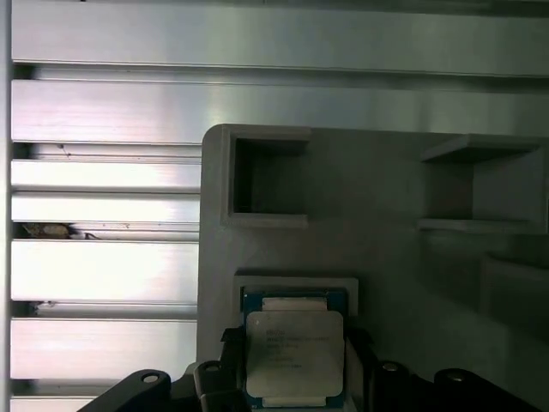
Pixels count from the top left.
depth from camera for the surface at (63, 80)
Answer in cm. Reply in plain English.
The depth at the surface at (63, 80) is 17.1 cm.

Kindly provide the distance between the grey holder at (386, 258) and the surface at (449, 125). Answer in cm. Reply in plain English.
The estimated distance from the surface at (449, 125) to the grey holder at (386, 258) is 7.6 cm.

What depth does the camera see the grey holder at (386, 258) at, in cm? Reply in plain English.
The grey holder at (386, 258) is at a depth of 16.9 cm.

